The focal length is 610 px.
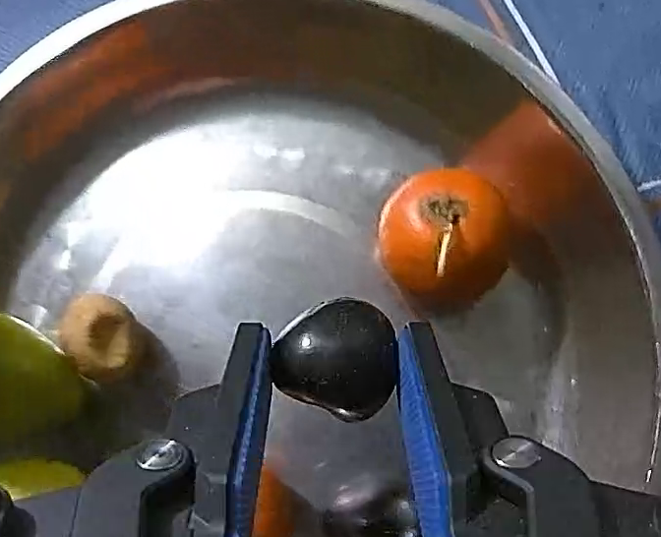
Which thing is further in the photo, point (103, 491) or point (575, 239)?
point (575, 239)

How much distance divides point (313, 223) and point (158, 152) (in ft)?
0.188

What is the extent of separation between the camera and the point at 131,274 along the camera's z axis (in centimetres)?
18.5

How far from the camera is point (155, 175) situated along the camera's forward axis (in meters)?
0.190

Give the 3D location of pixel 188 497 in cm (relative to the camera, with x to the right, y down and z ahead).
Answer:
(-1.9, 3.2, 7.7)

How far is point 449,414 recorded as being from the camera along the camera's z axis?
0.298 feet

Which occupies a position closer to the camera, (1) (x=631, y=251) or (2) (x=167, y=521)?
(2) (x=167, y=521)

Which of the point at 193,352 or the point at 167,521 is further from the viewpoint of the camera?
the point at 193,352

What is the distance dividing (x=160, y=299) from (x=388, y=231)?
0.244 ft

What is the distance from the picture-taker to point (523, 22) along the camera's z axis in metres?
0.191

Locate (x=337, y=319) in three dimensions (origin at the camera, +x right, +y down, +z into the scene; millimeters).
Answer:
(2, 10, 124)

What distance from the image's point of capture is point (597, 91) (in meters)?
0.183

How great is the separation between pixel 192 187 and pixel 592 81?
13.9 cm

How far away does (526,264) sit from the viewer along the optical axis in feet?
0.556

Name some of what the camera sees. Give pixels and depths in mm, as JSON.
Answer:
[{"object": "tan fruit", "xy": [104, 337], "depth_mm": 161}, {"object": "small dark fruit", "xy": [337, 362], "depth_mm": 120}, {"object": "bowl", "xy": [586, 141], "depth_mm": 148}]

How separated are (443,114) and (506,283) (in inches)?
2.11

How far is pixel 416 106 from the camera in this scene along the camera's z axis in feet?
0.579

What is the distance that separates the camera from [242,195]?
0.187 meters
